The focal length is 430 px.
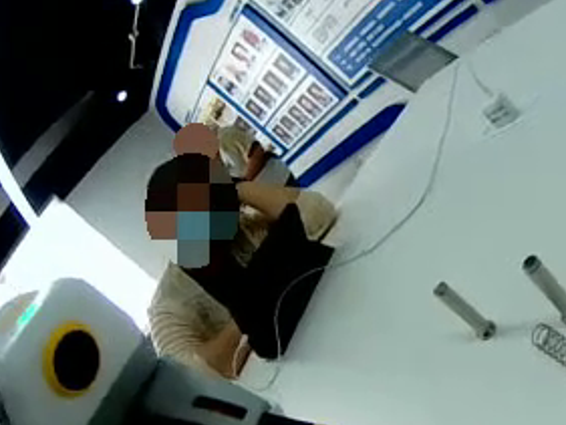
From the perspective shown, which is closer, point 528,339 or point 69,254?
point 528,339

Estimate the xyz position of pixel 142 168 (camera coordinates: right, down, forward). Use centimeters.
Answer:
(-168.3, -54.3, 480.6)

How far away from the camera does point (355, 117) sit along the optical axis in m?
3.189

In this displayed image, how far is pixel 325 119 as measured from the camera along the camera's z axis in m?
3.409

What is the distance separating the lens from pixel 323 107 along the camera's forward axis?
3.318 meters

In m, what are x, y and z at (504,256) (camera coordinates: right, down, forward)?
(0.187, 0.036, 0.323)

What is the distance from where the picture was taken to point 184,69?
156.75 inches

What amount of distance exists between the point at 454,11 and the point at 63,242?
4.176 m

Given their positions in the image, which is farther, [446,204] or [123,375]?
[446,204]

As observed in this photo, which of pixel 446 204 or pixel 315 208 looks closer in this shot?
pixel 446 204

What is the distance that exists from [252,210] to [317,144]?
9.289 feet

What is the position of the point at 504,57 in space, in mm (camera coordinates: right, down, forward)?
(430, -338, 748)

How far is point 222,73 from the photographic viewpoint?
12.125 ft

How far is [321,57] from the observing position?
9.615 feet

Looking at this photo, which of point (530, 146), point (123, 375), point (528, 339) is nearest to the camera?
point (123, 375)

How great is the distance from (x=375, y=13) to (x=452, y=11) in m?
0.493

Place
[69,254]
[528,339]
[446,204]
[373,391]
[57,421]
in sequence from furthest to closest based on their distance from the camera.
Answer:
[69,254] → [446,204] → [373,391] → [528,339] → [57,421]

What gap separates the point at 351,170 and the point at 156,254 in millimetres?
2384

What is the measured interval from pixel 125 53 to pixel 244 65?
161.3 cm

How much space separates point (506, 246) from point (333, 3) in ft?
8.488

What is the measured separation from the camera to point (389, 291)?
46.5 cm

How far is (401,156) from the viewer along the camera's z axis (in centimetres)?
81.8

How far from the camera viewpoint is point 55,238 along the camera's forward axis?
416.2 cm
